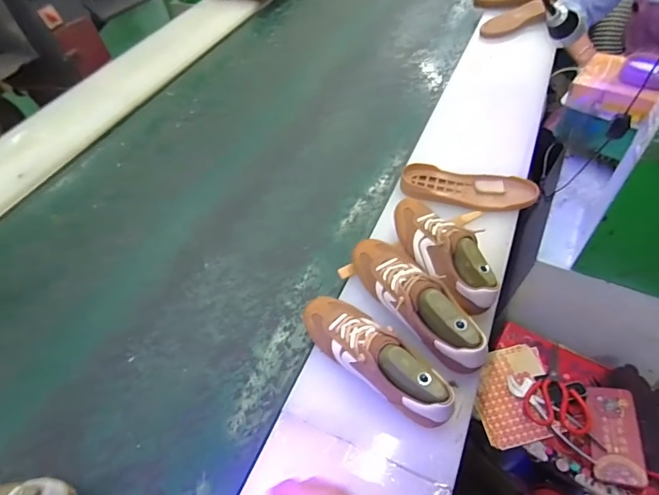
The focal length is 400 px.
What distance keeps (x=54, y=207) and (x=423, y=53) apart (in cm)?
116.1

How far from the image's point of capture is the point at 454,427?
54.0cm

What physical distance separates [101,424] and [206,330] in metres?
0.21

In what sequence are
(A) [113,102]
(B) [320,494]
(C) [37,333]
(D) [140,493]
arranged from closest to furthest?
(B) [320,494], (D) [140,493], (C) [37,333], (A) [113,102]

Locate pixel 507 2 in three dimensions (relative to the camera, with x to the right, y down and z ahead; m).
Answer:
(0.593, -0.818, 1.339)

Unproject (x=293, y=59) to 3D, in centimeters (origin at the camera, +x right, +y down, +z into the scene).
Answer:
(-13.1, -68.5, 145.7)

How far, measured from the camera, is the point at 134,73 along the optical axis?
1.40m

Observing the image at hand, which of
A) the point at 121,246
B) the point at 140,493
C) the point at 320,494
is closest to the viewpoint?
the point at 320,494

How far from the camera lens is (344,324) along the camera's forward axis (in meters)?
0.59

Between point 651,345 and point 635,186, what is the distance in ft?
1.49

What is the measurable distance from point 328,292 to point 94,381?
0.43 meters

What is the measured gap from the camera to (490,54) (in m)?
1.13

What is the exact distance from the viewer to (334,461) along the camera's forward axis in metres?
0.54

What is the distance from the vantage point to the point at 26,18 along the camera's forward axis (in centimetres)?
138.8

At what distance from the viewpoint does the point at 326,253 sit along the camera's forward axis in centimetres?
80.5

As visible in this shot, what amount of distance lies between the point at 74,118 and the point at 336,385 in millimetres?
1183

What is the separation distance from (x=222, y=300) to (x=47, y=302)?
0.37 metres

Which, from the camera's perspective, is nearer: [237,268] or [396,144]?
[237,268]

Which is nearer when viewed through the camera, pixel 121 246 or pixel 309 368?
pixel 309 368

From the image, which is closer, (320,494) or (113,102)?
(320,494)

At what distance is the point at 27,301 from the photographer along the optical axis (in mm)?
822

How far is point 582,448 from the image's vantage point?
2.430 feet

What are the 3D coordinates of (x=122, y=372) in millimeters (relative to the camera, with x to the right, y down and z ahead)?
(-358, 216, 693)
